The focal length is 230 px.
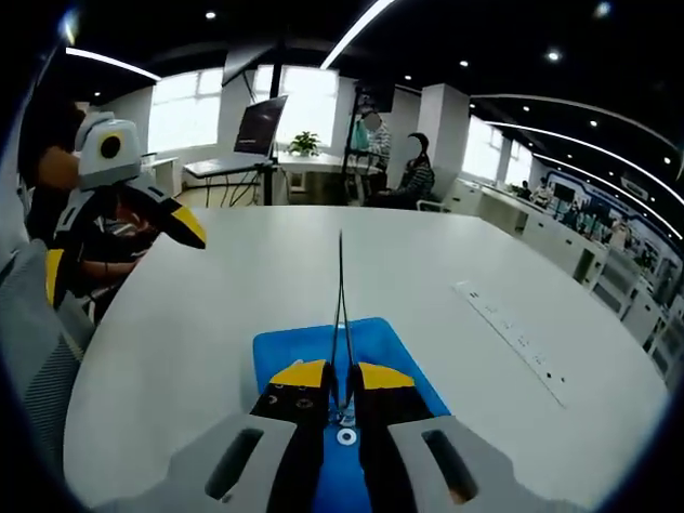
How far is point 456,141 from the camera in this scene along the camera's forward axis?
3562 millimetres

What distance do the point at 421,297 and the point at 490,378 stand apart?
0.547 ft

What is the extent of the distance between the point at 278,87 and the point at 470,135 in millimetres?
4868

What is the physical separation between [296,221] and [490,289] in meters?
0.47

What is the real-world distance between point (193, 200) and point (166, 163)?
92.4 cm

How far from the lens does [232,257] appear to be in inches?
14.53

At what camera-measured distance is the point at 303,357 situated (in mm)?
191

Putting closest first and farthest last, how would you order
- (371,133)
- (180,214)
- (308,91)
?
(180,214)
(371,133)
(308,91)

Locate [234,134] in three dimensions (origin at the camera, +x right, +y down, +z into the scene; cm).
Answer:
(-201.3, -228.0, 349.5)

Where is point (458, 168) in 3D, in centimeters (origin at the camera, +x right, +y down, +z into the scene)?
(228.3, -175.0, 385.2)

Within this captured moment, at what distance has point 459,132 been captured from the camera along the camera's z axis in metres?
3.48

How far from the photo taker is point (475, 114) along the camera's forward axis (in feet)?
12.37

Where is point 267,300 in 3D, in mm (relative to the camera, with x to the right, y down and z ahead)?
(-98, 57, 286)

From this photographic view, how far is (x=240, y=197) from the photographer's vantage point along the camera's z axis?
3.23m

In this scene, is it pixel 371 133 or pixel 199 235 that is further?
pixel 371 133

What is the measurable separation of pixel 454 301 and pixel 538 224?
230.2cm

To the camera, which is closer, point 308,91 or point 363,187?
point 363,187

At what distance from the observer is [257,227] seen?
49.5 centimetres

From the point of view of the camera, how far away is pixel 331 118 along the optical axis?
3.78 meters

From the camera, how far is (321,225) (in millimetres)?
551

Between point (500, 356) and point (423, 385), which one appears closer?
point (423, 385)

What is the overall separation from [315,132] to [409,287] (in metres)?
4.26

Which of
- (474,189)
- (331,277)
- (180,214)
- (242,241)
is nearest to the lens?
(180,214)
